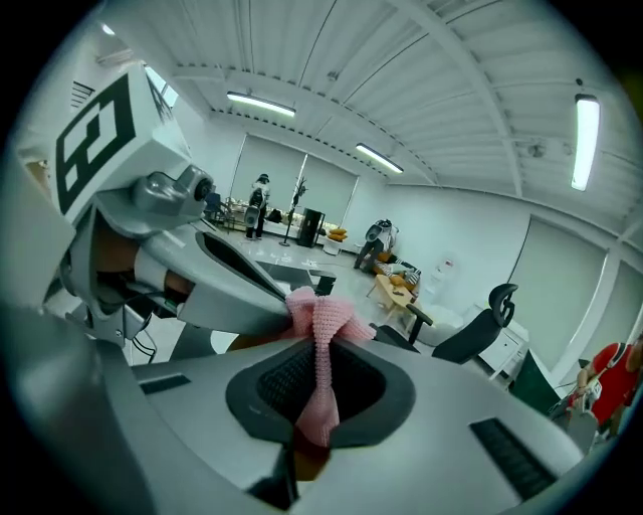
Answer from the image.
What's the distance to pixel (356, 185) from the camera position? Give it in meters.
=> 4.345 m.
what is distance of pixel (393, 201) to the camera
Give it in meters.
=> 4.277 m.
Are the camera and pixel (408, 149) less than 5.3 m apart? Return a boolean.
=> True
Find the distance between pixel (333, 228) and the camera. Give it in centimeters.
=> 476.5 cm.
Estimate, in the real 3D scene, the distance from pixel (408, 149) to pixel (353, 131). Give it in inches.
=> 45.6 in.
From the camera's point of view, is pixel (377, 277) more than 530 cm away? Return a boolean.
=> False
